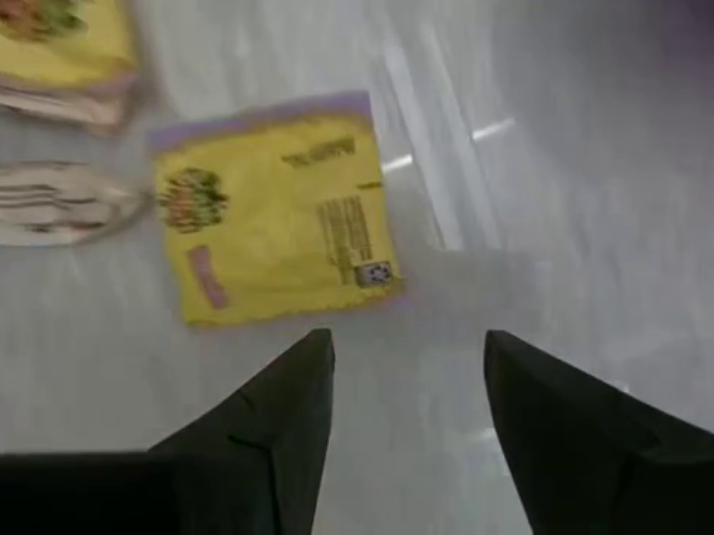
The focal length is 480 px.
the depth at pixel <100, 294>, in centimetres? Relative to the camera, pixel <100, 294> sits at a depth of 18 centimetres.
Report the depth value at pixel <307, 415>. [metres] The distance from the camera to pixel <307, 415> is 0.08 metres.
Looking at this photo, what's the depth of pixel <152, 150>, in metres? Measured from the camera, pixel <152, 150> is 0.17 metres away.
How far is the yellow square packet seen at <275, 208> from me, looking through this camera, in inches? From the viewpoint of this photo, the yellow square packet seen at <275, 208> is 7 inches away.
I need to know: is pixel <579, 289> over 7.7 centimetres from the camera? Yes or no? yes
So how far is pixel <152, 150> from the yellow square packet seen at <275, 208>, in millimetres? The yellow square packet seen at <275, 208> lies at a distance from pixel <152, 150> of about 51 millimetres.
